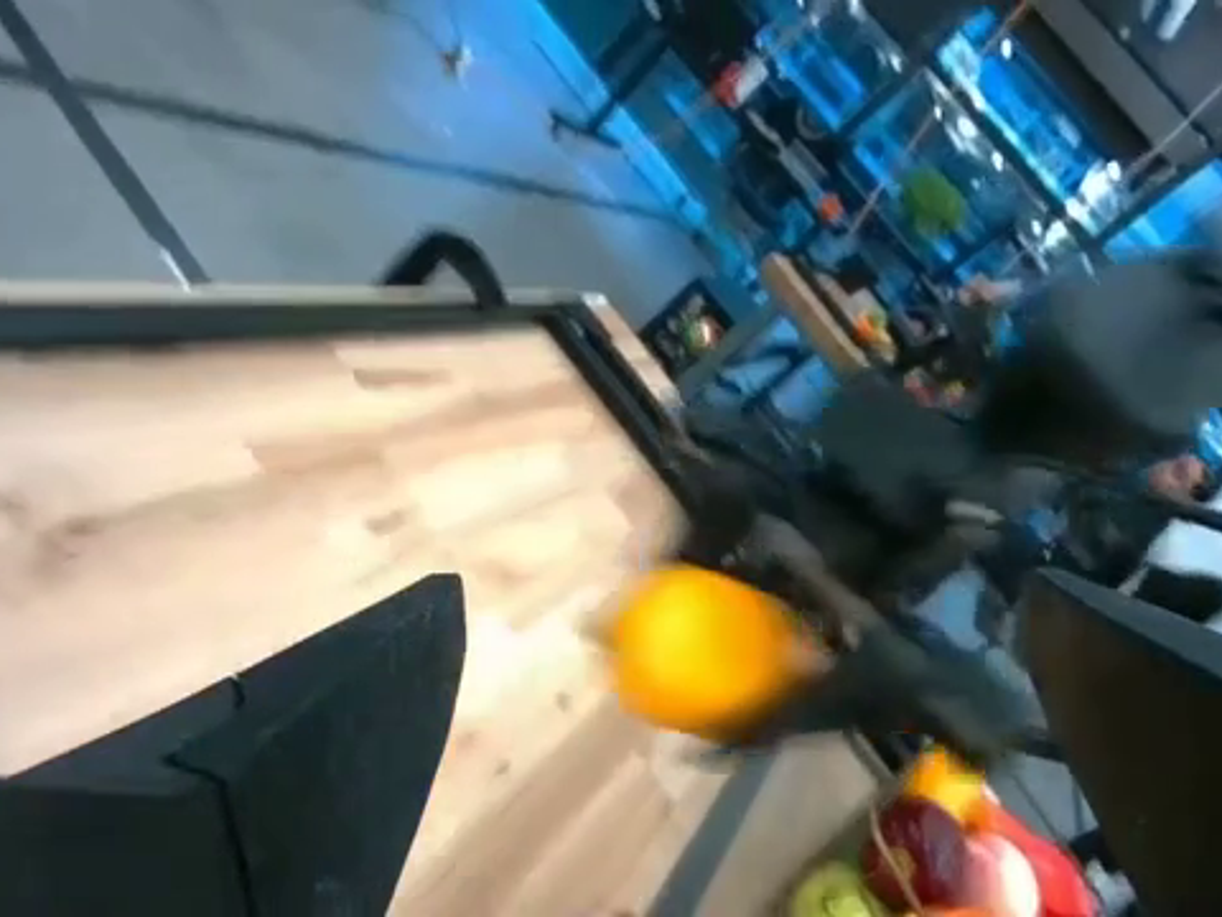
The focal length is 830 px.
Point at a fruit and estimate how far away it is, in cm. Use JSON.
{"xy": [922, 836], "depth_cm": 51.3}
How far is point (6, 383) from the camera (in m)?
0.389
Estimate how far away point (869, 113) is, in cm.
451.3
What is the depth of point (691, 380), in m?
2.450
